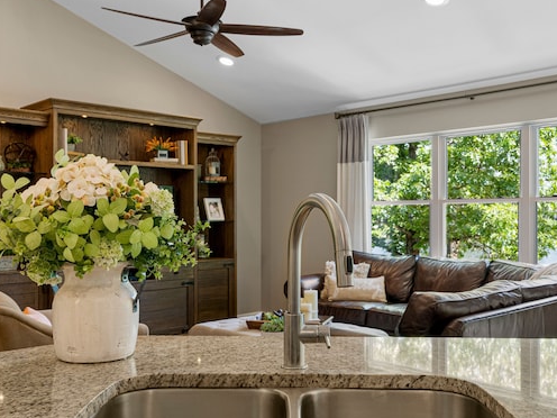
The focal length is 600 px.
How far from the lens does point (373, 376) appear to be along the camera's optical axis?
1.26m

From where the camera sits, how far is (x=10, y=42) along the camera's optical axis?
5.61m

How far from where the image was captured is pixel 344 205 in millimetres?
6653

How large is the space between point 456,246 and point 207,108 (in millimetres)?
3313

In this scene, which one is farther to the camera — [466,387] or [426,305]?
[426,305]

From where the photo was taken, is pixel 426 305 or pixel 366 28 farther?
pixel 366 28

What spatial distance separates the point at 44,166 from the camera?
550 centimetres

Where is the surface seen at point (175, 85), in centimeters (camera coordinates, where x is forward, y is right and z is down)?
(692, -118, -141)

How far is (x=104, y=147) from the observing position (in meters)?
6.20

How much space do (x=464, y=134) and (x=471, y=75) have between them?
64 cm

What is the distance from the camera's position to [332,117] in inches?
276

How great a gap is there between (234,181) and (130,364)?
5687 millimetres

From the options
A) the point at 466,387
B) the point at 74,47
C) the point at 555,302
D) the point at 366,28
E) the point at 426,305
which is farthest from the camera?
the point at 74,47

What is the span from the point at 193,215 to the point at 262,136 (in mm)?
1862

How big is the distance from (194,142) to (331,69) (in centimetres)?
164

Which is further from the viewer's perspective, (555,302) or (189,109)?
(189,109)

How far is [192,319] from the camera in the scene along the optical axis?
6.37 metres

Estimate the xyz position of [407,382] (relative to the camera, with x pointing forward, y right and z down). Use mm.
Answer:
(1246, 267, 360)

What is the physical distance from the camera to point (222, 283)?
22.3 ft

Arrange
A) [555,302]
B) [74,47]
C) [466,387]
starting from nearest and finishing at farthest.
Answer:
[466,387]
[555,302]
[74,47]

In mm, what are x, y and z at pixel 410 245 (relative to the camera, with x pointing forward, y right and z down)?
(6337, 1391, 385)

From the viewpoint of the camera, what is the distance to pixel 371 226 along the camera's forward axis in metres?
6.67

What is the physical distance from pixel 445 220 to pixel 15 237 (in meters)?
5.27
